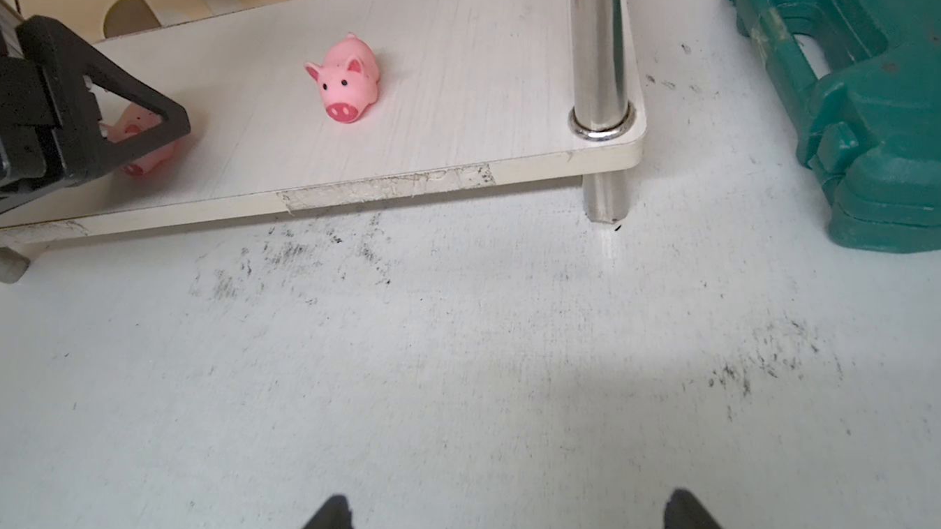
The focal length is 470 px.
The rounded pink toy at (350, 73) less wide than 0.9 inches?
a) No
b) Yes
a
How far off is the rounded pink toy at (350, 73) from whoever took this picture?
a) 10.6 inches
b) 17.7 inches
a
